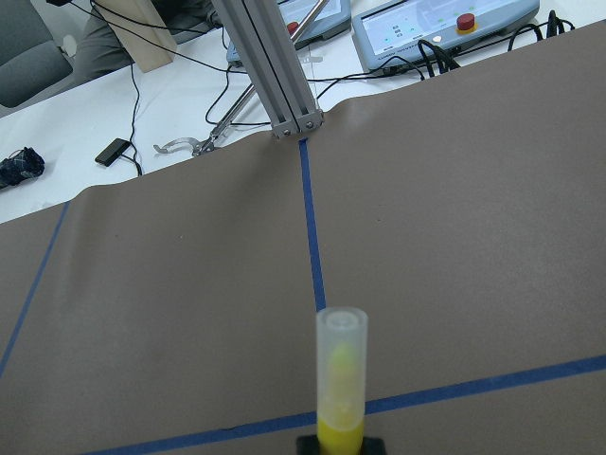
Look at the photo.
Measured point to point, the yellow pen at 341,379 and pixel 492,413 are 226 mm apart.
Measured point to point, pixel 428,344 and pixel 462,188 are 174 mm apart.
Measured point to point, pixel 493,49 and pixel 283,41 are 407 mm apart.
